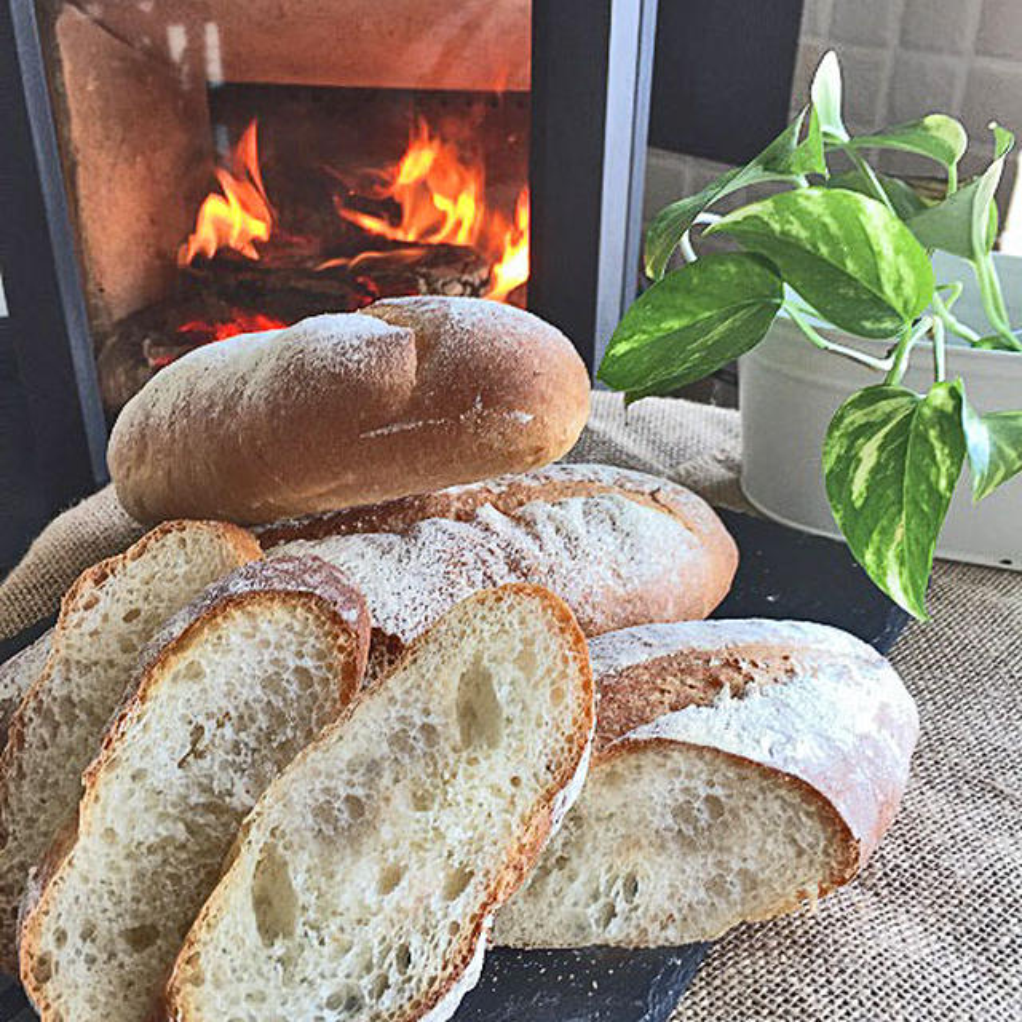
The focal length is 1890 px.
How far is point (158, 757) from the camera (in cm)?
65.4
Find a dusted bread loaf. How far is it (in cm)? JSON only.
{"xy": [352, 412], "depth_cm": 78.3}
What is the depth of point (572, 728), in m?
0.64
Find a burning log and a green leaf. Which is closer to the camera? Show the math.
Burning log: at (270, 305), depth ≈ 120.4 cm
Green leaf: at (895, 479), depth ≈ 74.6 cm
Depths: 74.6 < 120.4
Answer: green leaf
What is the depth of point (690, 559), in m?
0.80
